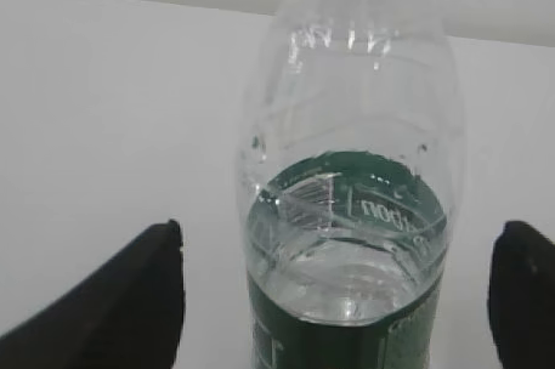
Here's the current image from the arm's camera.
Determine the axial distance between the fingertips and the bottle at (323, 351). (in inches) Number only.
0.5
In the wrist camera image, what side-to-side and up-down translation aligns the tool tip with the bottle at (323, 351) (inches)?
0.1 left / 1.6 down
